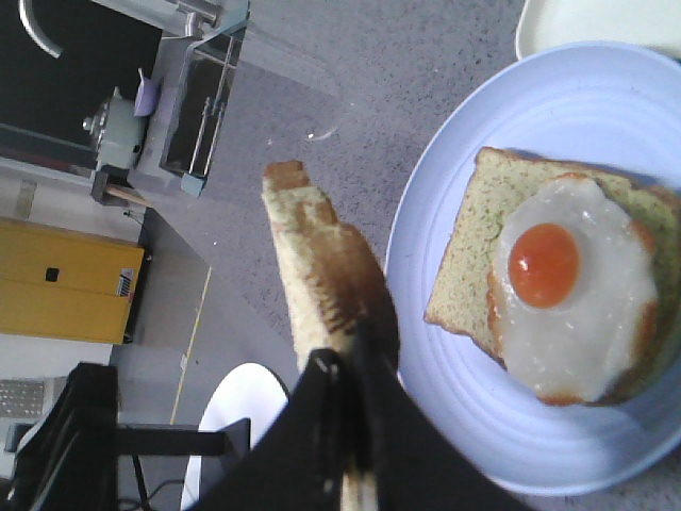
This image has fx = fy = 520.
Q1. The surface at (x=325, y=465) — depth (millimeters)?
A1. ~71 mm

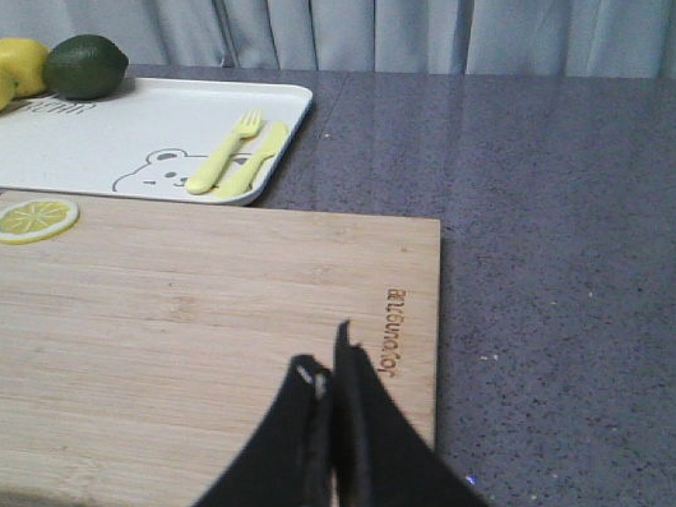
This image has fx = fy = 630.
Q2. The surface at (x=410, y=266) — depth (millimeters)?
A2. ~385 mm

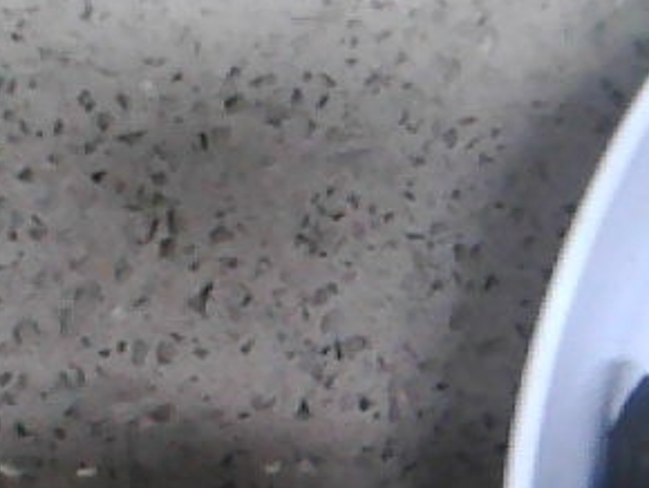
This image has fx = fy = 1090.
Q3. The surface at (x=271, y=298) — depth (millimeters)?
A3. ~145 mm

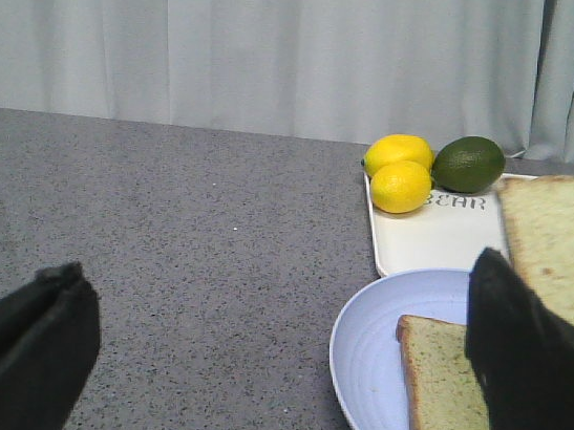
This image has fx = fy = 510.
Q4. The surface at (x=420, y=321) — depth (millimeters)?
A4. ~383 mm

